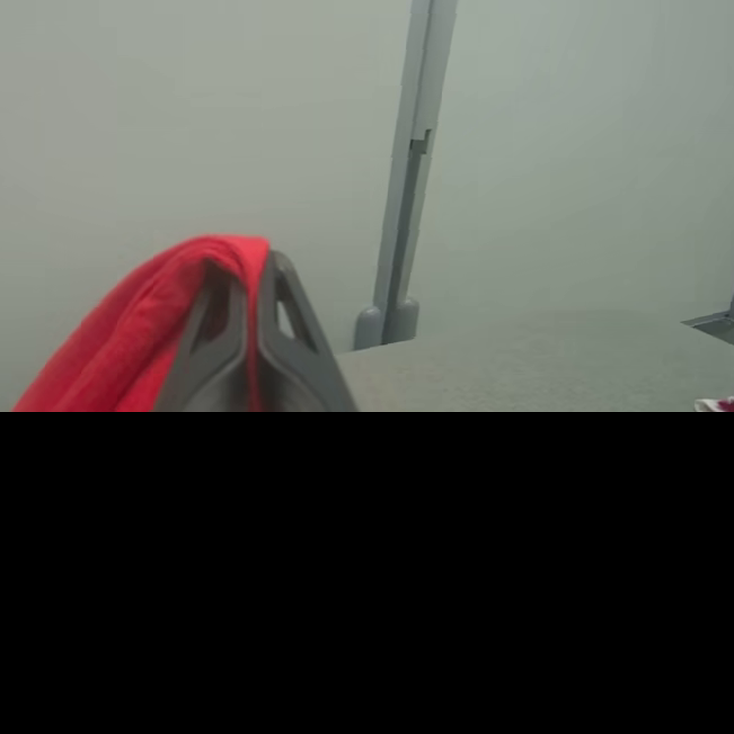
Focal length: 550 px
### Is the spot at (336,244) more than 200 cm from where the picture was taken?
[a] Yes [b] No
[b]

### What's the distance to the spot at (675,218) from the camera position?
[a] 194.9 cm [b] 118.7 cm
[b]

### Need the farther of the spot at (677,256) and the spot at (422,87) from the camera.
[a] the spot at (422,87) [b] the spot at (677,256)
[b]

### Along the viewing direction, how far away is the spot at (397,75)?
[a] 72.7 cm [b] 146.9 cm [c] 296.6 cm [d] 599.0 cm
[a]

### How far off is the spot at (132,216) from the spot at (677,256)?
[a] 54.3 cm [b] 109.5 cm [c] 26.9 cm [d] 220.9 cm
[b]

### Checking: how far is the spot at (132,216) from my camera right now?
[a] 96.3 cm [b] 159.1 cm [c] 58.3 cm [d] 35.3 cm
[c]

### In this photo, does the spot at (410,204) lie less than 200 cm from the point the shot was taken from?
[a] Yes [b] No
[a]

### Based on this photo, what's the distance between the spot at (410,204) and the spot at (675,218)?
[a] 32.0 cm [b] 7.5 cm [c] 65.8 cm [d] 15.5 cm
[c]

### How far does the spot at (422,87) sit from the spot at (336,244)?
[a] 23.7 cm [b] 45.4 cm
[a]

